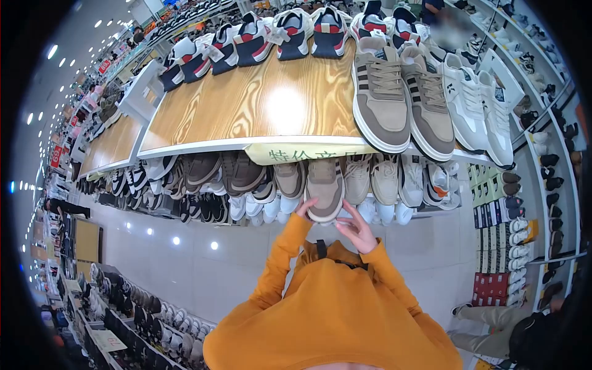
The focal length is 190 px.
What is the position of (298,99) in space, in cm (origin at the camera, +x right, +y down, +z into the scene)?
(-1.3, -21.1, 38.9)

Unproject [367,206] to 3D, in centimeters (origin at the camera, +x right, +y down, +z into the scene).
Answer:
(32.9, 7.1, 95.0)

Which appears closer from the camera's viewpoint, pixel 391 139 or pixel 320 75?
pixel 391 139

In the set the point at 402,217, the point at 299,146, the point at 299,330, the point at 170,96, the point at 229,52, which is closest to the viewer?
the point at 299,330

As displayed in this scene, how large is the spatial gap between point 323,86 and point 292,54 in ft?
0.475

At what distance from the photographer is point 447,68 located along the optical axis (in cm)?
27.2

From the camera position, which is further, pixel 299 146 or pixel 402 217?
pixel 402 217

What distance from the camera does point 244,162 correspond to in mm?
574

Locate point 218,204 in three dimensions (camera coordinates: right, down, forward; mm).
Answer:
(-536, 72, 1100)

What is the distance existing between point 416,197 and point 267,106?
0.574m

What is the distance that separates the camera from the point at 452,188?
87.2 centimetres

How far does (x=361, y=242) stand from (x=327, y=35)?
522 mm

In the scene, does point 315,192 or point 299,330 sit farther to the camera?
point 315,192

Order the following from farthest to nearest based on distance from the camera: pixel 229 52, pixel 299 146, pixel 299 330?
pixel 229 52 → pixel 299 146 → pixel 299 330

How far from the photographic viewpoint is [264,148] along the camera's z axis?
15.05 inches

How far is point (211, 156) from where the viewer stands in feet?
2.091

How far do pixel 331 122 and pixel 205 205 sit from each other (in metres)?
1.017

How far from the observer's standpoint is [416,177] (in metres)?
0.578

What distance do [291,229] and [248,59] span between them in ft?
1.565

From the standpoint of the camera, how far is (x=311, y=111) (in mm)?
375

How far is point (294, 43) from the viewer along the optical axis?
377 mm

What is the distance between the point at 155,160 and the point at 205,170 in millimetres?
307

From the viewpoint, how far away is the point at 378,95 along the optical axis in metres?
0.286
